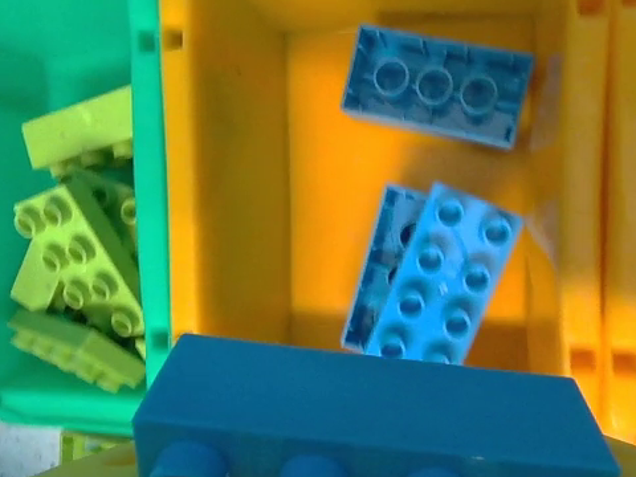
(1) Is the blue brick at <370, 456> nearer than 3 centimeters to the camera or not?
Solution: No.
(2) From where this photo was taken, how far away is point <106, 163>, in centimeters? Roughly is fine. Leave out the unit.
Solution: 23
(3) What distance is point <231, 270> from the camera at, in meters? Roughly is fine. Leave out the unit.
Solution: 0.17
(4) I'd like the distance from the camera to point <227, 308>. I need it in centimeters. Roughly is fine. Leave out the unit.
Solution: 17
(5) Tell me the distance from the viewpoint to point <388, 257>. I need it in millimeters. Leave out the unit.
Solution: 194
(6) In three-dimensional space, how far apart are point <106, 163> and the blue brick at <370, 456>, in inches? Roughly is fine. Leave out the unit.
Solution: 8
